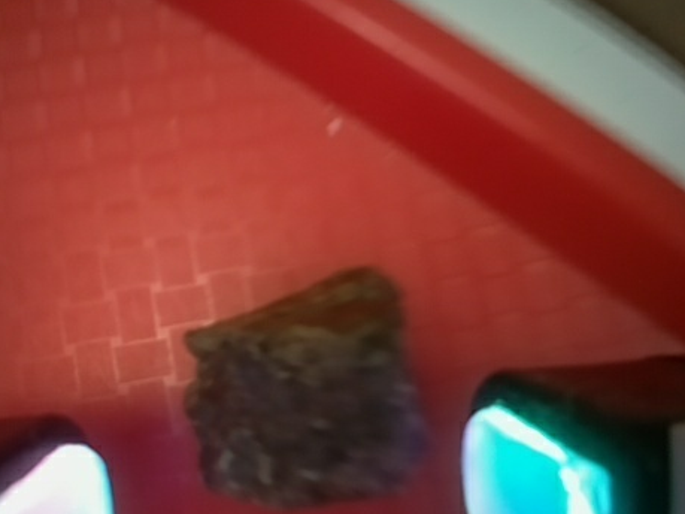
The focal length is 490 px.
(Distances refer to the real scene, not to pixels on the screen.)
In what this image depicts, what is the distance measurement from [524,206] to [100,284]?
7.9 centimetres

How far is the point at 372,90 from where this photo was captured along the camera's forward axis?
9.0 cm

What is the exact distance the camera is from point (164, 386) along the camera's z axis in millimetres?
83

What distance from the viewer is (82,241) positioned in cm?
8.6

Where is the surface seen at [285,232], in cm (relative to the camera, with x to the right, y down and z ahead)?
(-1.0, -0.5, 9.2)

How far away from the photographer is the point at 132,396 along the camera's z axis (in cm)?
8.2

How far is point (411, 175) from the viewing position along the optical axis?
0.097m

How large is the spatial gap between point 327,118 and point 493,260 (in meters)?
0.042

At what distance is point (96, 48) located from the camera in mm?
93

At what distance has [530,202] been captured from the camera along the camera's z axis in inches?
3.62

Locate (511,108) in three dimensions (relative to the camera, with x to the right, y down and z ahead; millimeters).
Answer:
(27, -24, 82)

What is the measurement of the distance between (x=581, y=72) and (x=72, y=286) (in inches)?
4.47

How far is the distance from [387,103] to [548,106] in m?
0.027

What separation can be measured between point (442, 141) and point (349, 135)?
18 mm

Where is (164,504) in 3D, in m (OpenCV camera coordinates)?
(-0.030, 0.042, 0.079)

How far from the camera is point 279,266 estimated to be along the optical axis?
90 mm

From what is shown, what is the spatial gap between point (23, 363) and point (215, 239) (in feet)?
0.134

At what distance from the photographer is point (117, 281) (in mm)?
86
